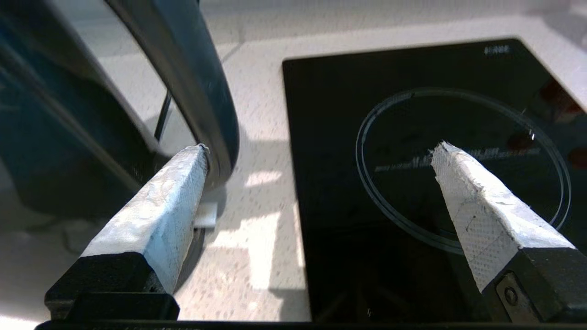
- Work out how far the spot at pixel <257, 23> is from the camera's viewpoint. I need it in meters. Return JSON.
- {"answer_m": 0.40}
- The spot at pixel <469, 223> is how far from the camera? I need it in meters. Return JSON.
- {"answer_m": 0.09}
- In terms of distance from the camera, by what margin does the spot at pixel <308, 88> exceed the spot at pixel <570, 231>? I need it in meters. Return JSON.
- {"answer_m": 0.10}
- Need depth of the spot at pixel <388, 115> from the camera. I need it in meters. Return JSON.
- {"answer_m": 0.32}
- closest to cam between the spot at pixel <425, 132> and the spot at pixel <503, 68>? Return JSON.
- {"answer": "spot at pixel <425, 132>"}
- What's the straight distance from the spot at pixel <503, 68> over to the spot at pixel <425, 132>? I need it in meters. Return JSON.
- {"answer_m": 0.16}
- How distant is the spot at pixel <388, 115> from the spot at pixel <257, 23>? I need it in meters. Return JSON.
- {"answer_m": 0.22}
